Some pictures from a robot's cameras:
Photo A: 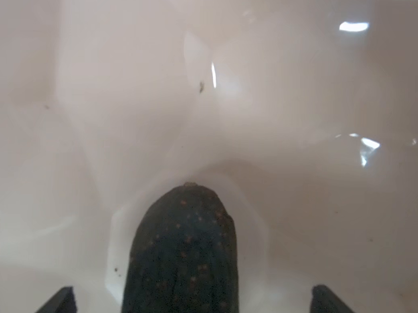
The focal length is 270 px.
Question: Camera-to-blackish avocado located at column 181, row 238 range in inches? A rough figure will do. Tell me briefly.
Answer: I'd estimate 4 inches.

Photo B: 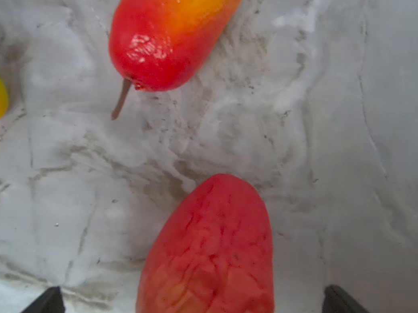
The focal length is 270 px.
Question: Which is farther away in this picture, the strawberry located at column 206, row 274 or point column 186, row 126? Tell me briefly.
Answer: Point column 186, row 126 is the farther one.

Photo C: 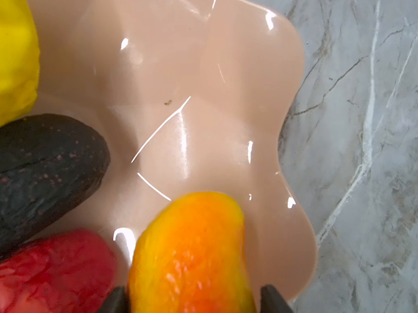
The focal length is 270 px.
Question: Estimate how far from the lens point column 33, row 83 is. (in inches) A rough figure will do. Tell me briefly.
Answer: Depth: 4 inches.

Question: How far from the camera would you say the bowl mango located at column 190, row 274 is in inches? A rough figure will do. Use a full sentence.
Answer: The bowl mango located at column 190, row 274 sits about 3 inches away.

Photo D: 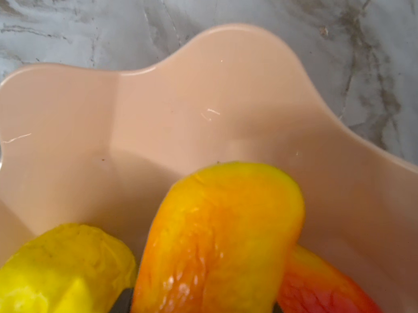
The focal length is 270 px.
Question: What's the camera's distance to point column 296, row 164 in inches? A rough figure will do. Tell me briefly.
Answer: Depth: 5 inches.

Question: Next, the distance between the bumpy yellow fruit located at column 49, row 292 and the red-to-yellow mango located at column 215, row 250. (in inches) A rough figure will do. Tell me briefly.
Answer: They're about 3 inches apart.

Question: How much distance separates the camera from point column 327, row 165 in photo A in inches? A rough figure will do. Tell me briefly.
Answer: Its depth is about 5 inches.

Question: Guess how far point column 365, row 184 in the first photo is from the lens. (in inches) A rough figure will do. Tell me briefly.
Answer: Roughly 5 inches.

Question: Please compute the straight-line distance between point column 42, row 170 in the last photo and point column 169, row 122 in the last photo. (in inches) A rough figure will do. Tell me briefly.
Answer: Roughly 3 inches.

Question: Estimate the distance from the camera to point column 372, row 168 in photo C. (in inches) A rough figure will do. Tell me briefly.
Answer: The depth is 10 inches.

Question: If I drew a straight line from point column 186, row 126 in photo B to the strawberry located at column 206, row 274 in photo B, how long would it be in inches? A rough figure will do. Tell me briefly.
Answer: Roughly 3 inches.

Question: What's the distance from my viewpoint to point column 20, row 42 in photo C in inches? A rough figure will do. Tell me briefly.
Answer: Its depth is about 3 inches.

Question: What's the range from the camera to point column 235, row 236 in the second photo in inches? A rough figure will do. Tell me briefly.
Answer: Looks like 4 inches.

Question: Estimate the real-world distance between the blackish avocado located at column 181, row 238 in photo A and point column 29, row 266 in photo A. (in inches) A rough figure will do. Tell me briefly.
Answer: Roughly 3 inches in a straight line.

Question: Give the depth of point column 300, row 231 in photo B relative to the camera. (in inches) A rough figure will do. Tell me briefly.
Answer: Roughly 6 inches from the viewpoint.

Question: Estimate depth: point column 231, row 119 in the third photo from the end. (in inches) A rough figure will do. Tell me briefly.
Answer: Roughly 6 inches.

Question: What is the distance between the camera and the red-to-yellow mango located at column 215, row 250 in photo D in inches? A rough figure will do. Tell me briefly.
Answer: Somewhere near 3 inches.

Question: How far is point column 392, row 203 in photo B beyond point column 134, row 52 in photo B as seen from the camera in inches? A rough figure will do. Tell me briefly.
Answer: Approximately 2 inches.

